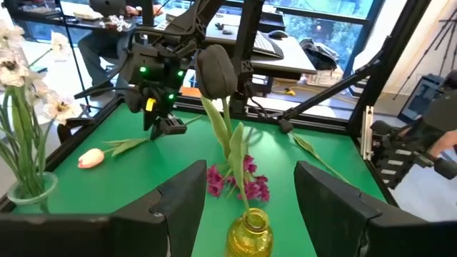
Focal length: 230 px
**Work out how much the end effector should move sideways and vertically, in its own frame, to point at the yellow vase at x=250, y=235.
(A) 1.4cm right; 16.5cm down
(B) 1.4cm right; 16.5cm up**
(A)

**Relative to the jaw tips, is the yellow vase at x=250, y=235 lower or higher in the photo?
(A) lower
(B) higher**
(A)

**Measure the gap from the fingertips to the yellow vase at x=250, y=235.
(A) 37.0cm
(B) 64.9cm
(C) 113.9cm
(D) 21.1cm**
(D)

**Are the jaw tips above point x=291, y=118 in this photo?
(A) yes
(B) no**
(B)

